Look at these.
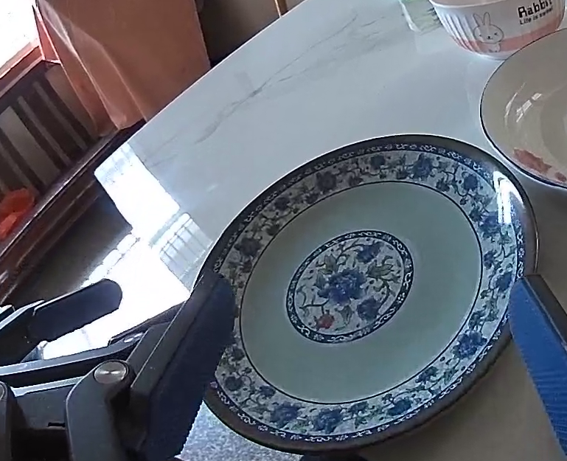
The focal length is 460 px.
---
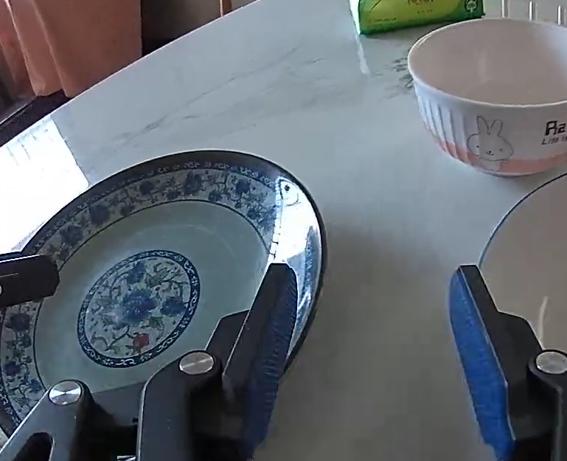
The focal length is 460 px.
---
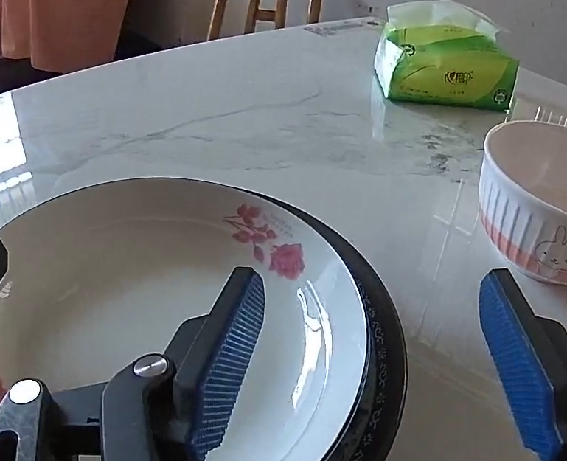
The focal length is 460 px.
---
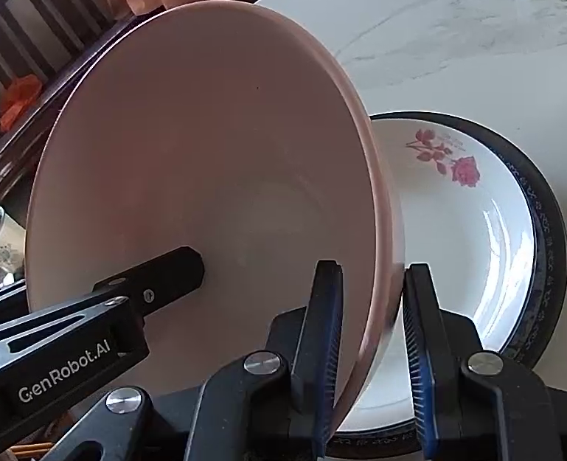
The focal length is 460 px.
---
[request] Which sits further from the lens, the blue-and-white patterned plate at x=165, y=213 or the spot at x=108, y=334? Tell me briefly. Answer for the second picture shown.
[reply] It would be the blue-and-white patterned plate at x=165, y=213.
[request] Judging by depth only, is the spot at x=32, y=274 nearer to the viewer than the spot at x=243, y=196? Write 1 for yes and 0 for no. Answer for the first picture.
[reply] 0
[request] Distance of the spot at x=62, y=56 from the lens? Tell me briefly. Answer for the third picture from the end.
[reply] I'd estimate 181.3 centimetres.
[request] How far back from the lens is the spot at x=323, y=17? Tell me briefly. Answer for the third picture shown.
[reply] 141.6 centimetres, roughly.
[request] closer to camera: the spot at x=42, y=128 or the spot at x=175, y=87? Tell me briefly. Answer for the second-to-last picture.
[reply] That's the spot at x=42, y=128.
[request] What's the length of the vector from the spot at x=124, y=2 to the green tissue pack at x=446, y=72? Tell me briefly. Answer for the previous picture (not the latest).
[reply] 194.4 centimetres or so.
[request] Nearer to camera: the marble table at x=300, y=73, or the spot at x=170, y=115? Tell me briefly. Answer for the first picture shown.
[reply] The marble table at x=300, y=73 is closest.
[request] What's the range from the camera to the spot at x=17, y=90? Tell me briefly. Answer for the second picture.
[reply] Somewhere near 215.1 centimetres.
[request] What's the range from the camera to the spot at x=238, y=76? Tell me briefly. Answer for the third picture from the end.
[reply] Looks like 41.6 centimetres.
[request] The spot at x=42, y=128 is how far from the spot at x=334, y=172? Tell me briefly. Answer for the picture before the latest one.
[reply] They're about 25.7 centimetres apart.
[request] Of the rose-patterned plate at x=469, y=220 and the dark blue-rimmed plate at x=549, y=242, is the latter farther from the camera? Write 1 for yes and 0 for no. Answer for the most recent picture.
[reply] 0
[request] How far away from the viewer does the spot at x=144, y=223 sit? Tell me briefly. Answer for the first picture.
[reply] 42.7 centimetres, roughly.
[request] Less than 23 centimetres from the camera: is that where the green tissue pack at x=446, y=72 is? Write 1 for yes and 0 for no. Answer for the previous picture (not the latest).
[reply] 0
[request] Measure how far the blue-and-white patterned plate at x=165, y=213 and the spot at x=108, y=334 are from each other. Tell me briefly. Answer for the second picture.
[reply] Looks like 8.6 centimetres.
